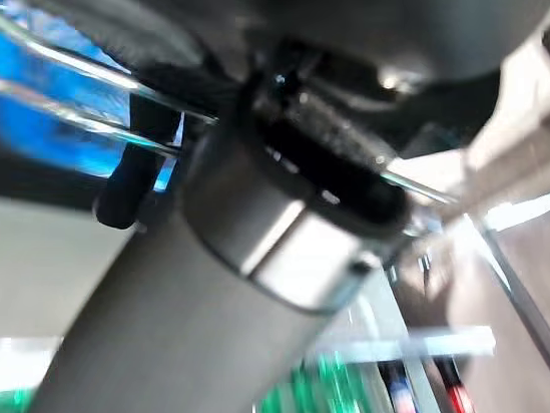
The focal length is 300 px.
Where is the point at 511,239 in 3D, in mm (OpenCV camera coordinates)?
(898, 126, 1162)

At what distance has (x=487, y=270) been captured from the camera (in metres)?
1.217

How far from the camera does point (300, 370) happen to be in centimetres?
79.5

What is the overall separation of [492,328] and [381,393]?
561 millimetres

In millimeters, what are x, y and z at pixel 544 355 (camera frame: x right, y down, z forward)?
(939, 519, 1034)

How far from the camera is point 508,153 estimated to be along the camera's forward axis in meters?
1.071

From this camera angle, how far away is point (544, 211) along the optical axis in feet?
3.654

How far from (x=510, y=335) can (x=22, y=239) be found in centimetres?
155.2

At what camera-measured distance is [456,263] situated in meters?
1.303

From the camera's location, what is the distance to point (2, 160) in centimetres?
61.1

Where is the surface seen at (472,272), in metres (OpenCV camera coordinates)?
(0.812, 0.273, 1.253)

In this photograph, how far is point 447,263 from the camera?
1.318 metres

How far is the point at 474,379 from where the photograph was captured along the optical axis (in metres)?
1.175

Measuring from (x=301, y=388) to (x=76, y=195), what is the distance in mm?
741

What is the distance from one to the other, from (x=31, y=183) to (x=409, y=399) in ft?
3.148

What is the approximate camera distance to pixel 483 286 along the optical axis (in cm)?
121.7

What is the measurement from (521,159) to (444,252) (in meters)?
0.480
